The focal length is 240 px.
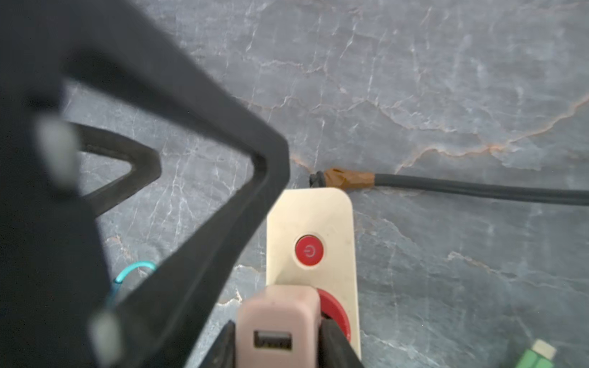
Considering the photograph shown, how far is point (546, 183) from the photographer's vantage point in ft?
0.49

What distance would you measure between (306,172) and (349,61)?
0.08m

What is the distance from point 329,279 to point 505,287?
0.327ft

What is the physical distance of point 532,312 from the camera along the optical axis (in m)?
0.13

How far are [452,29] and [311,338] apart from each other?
20.6 centimetres

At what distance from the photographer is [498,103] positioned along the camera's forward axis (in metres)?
0.16

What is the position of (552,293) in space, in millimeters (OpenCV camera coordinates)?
(137, 55, 135)

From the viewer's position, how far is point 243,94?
18.5 centimetres

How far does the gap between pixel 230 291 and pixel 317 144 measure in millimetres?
108

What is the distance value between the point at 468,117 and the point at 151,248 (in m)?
0.23

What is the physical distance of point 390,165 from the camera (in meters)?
0.16

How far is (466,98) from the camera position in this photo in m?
0.17

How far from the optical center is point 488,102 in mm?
164

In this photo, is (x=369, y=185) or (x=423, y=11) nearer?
(x=369, y=185)

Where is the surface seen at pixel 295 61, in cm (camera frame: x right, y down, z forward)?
(0.0, -8.6, 18.7)

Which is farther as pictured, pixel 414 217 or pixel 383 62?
pixel 383 62

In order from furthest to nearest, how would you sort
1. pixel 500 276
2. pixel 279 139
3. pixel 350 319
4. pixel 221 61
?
pixel 221 61, pixel 500 276, pixel 350 319, pixel 279 139

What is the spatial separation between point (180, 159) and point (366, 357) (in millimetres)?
173

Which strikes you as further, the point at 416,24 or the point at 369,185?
the point at 416,24

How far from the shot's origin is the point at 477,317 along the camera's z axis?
0.14 m

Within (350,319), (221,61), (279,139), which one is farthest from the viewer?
(221,61)

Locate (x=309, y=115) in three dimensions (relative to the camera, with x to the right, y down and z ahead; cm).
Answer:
(1.0, -4.5, 17.5)

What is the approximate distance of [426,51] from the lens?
17.7 centimetres
